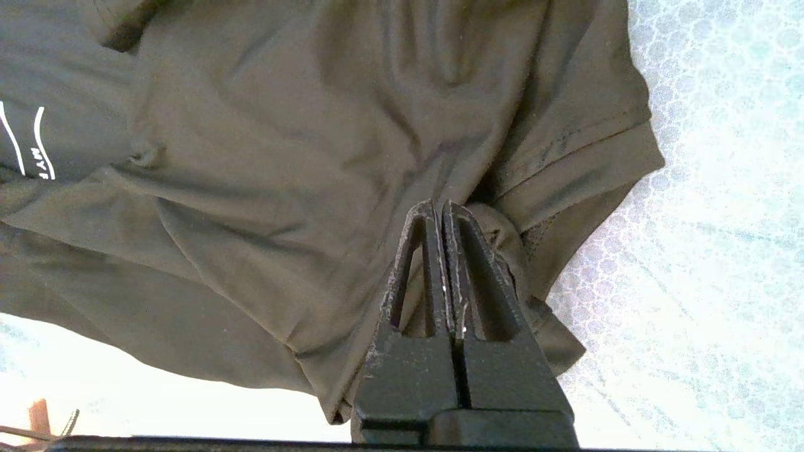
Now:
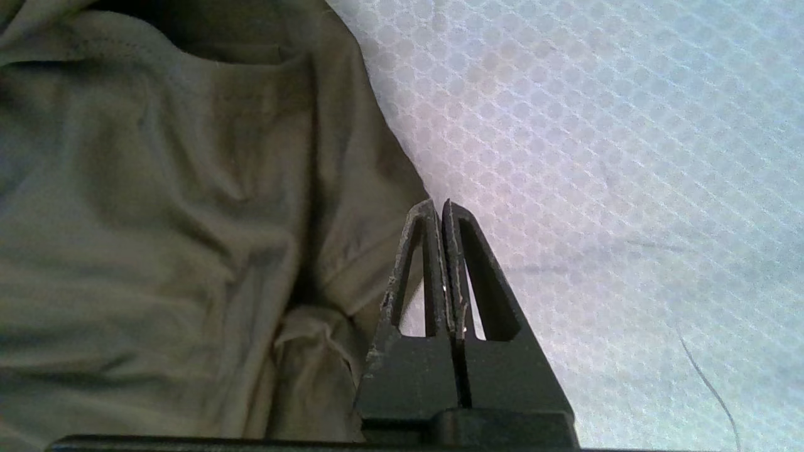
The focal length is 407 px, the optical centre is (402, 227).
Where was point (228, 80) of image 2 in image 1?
out of view
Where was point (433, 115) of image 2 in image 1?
[676, 28]
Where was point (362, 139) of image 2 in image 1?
[601, 30]
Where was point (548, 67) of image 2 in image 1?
out of view
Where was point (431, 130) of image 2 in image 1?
[668, 46]
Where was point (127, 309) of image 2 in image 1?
[311, 178]
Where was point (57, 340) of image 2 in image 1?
[244, 196]
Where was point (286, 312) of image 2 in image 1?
[467, 204]
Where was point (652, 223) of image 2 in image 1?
out of view
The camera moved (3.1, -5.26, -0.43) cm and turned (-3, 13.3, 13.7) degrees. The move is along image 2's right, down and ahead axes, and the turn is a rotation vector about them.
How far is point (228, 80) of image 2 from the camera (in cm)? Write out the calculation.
Same point in image 1: out of view, so can't triangulate
Estimated depth ~ 12.8 cm
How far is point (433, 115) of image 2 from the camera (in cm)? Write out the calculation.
Same point in image 1: (676, 28)
Lens distortion: small
With the camera's turn undone = (676, 28) rotated by (3, -13.3, -13.7) degrees = (511, -21)
Disparity in y = -21 - 115 = -136 px
Pixels from centre = -21 - 227 = -248 px
Depth = (focal length * move down - pixels from centre * move ahead) / disparity = (407 * (-5.26) - (-248) * (-0.43)) / (-136) = (-2140.82 - 106.64) / (-136) = -2247.46 / (-136) = 16.5 cm
